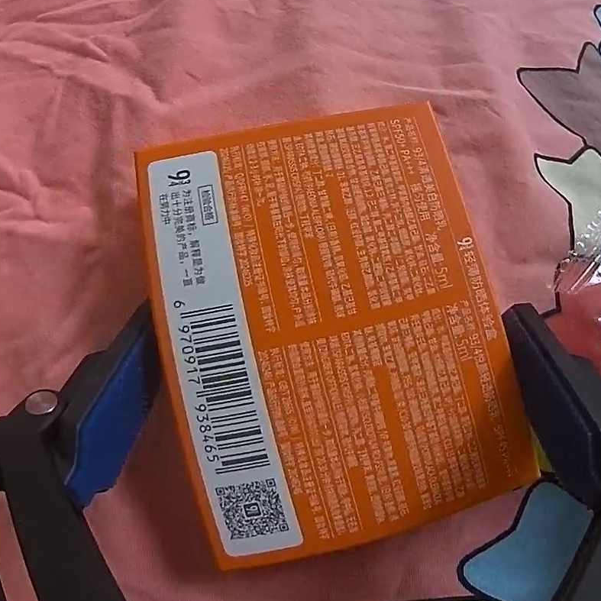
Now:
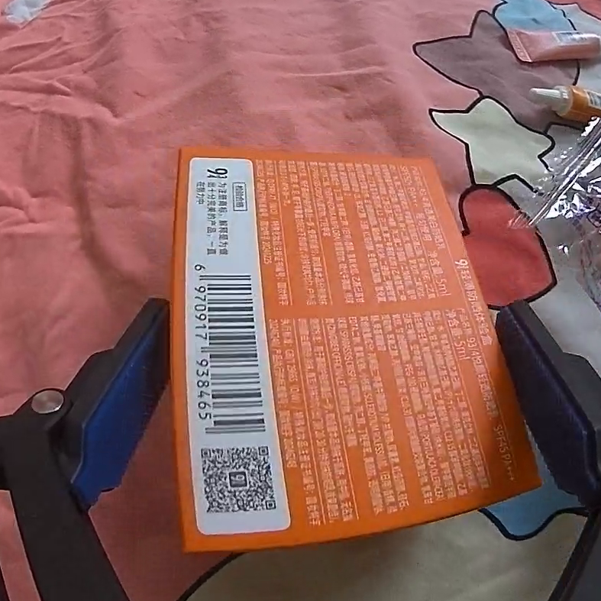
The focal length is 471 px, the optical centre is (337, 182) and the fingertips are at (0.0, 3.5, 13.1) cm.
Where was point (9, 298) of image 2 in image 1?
[1, 313]
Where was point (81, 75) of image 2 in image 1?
[122, 39]
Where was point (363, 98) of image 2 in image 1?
[463, 128]
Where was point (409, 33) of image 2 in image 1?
[514, 56]
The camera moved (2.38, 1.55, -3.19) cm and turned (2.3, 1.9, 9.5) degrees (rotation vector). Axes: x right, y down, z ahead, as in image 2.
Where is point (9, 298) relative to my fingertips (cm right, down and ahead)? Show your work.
Same point in image 1: (1, 313)
Lens distortion: too large to triangulate
Depth ≈ 12.9 cm
Right of the camera ≈ -11.2 cm
Down from the camera ≈ 4.0 cm
From the fingertips = (right, down, depth) - fingertips = (-11.2, 4.0, 12.9) - (0.0, 3.5, 13.1) = (-11.2, 0.5, -0.2) cm
Between the fingers? no
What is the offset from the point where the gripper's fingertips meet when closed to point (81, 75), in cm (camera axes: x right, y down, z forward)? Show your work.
Same point in image 1: (122, 39)
Lens distortion: too large to triangulate
Depth ≈ 18.2 cm
Right of the camera ≈ -11.3 cm
Down from the camera ≈ -4.7 cm
From the fingertips = (right, down, depth) - fingertips = (-11.3, -4.7, 18.2) - (0.0, 3.5, 13.1) = (-11.3, -8.2, 5.1) cm
Between the fingers? no
